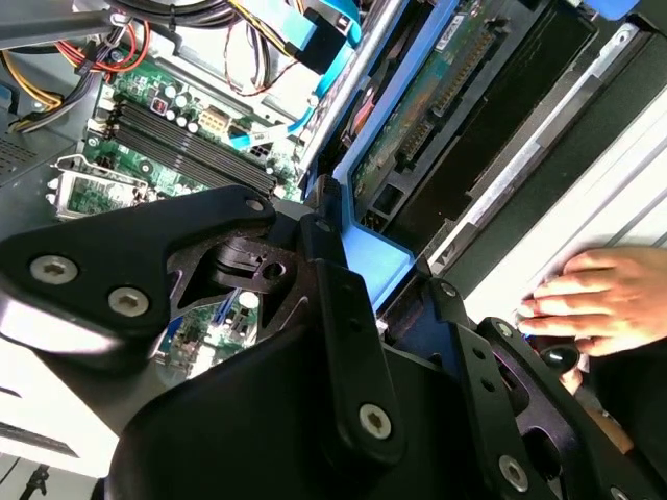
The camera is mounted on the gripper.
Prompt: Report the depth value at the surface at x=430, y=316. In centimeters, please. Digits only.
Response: 11.8

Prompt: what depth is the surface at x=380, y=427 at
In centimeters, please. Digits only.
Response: 6.5

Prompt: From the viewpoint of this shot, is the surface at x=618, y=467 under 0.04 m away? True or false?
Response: false

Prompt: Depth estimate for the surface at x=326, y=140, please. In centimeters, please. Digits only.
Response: 19.2

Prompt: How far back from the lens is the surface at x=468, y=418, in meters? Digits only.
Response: 0.077

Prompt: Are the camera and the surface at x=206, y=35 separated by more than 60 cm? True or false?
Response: false

